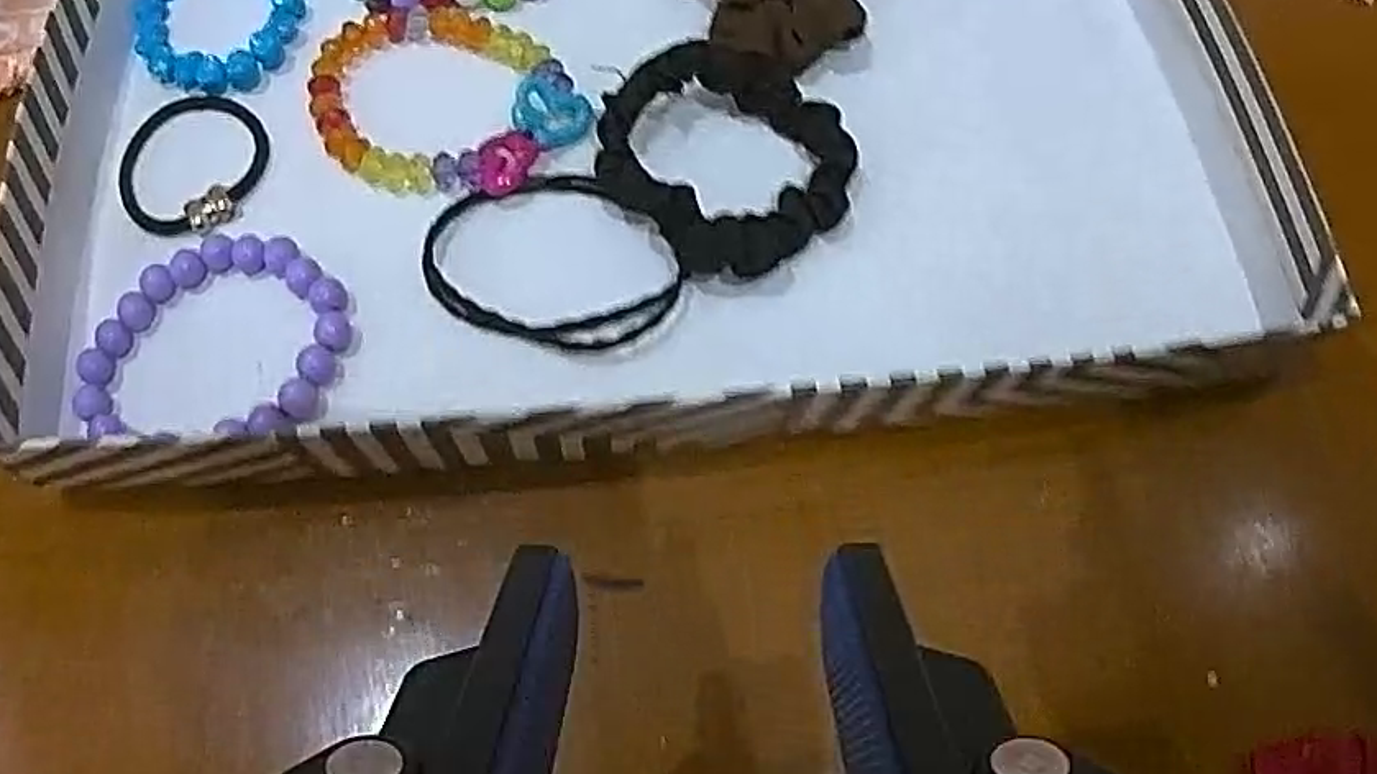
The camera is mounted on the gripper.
Starting from the middle of the photo, should the arm slide left or right to avoid the striped tray at x=1080, y=210?
[1] right
[2] left
[2]

Which vertical edge of the picture, right or left, is furthest from the striped tray at x=1080, y=210?
[1] left
[2] right
[1]

